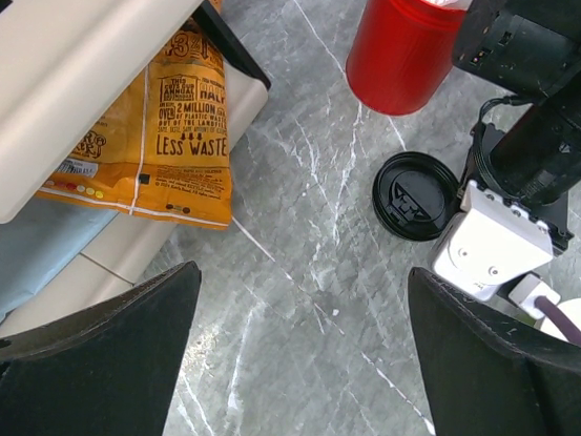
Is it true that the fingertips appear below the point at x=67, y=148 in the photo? yes
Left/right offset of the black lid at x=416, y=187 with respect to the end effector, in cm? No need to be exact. right by 10 cm
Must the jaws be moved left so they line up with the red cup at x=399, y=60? no
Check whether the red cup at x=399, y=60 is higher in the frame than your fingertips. yes
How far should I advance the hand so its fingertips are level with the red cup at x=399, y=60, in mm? about 280 mm
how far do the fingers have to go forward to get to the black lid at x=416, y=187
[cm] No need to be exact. about 22 cm
